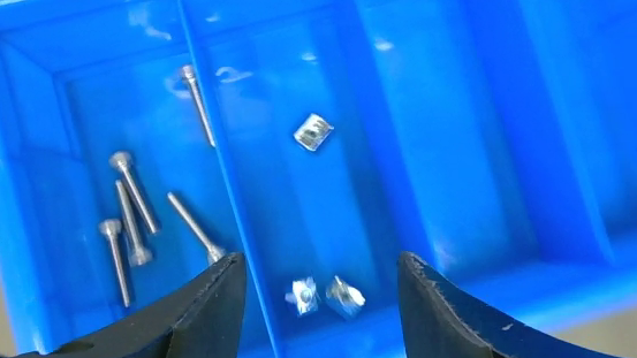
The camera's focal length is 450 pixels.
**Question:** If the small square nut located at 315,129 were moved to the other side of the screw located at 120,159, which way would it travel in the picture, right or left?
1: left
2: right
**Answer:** 1

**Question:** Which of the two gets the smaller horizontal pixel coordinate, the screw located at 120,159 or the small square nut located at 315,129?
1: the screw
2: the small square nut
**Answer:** 1

